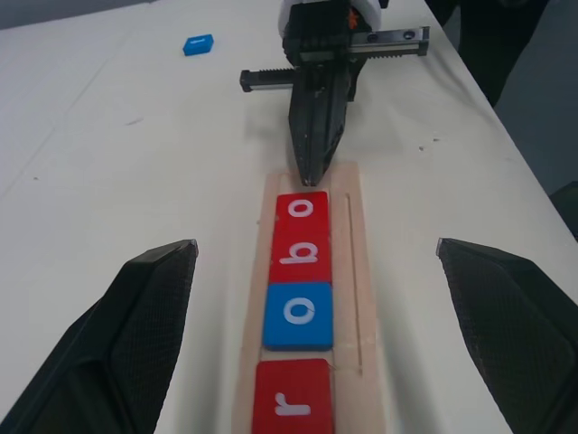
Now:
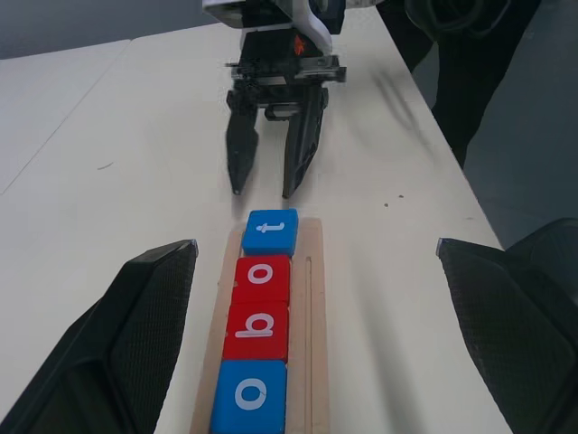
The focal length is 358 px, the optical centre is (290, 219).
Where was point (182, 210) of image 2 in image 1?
[216, 159]
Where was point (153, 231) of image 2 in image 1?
[189, 180]
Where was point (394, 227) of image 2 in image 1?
[432, 168]
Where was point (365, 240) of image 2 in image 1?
[403, 181]
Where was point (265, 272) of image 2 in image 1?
[308, 206]
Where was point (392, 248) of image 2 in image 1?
[431, 187]
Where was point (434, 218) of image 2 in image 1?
[473, 159]
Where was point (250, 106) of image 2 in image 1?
moved
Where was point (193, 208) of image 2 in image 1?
[227, 156]
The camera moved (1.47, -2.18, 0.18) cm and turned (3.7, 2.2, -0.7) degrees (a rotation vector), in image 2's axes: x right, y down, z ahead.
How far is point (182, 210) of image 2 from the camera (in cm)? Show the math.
In image 1: (216, 159)
Lens distortion: small
Without the rotation = (216, 159) rotated by (-3.7, -2.2, 0.7) degrees = (203, 181)
Parallax in y = 181 - 210 = -29 px
Pixels from centre = 181 - 219 = -38 px
Depth = (focal length × move down - pixels from centre × move ahead) / parallax = (358 × (-2.18) - (-38) × 0.18) / (-29) = (-780.44 - (-6.84)) / (-29) = -773.6 / (-29) = 26.7 cm
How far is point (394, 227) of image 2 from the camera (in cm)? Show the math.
In image 1: (432, 168)
Lens distortion: small
Without the rotation = (432, 168) rotated by (-3.7, -2.2, 0.7) degrees = (416, 194)
Parallax in y = 194 - 227 = -33 px
Pixels from centre = 194 - 219 = -25 px
Depth = (focal length × move down - pixels from centre × move ahead) / parallax = (358 × (-2.18) - (-25) × 0.18) / (-33) = (-780.44 - (-4.5)) / (-33) = -775.94 / (-33) = 23.5 cm
